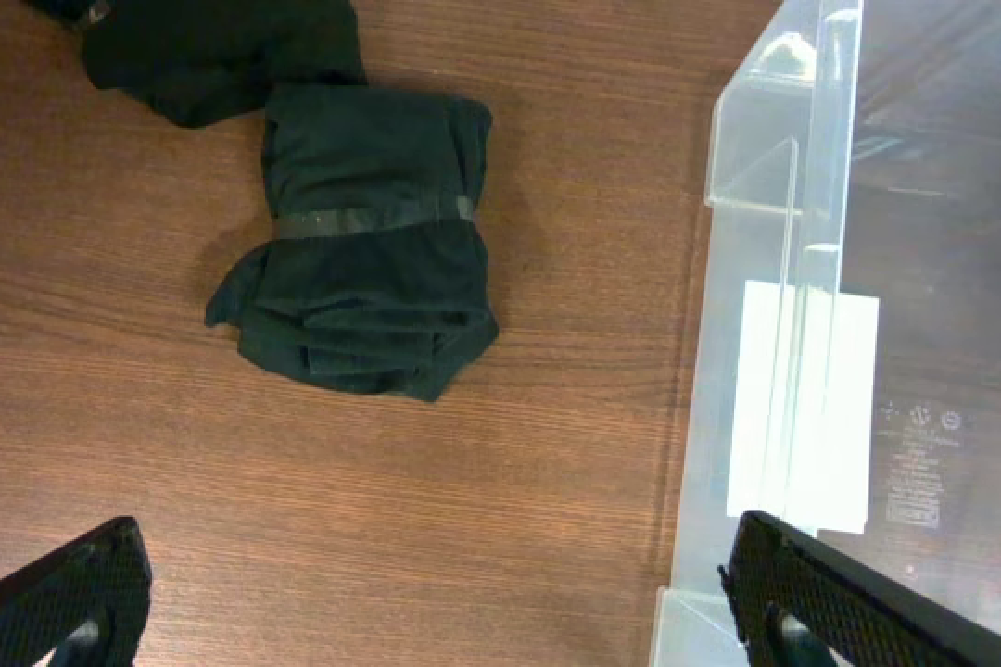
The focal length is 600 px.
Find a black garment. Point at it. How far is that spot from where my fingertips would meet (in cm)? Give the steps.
Where the fingertips would meet: at (438, 548), depth ≈ 9.5 cm
Black garment: at (354, 299), depth ≈ 28.5 cm
Forward = object depth − fingertip depth = 28.5 − 9.5 = 19.0 cm
Right of the fingertips ≈ -4.2 cm
Down from the fingertips ≈ -5.1 cm
Distance = √(forward² + right² + down²) = √(19.0² + (-4.2)² + (-5.1)²) = 20.1 cm
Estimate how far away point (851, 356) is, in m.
0.32
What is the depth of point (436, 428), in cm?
31.9
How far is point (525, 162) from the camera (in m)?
0.34
